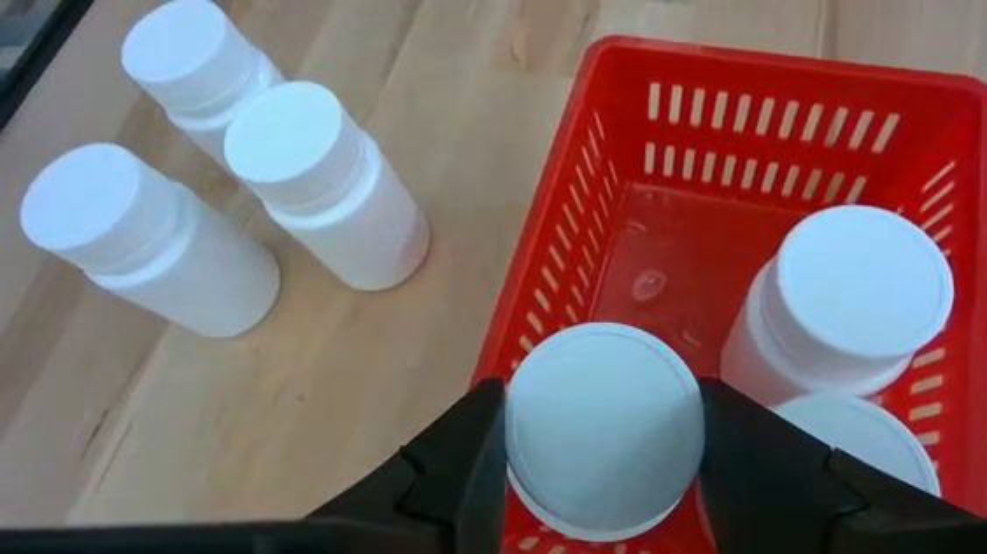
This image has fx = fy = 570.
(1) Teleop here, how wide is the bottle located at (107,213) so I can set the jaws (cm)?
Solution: About 3.9 cm, judging by the image.
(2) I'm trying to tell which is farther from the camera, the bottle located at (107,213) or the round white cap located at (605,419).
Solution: My answer is the bottle.
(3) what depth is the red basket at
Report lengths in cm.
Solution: About 19.3 cm from the camera.
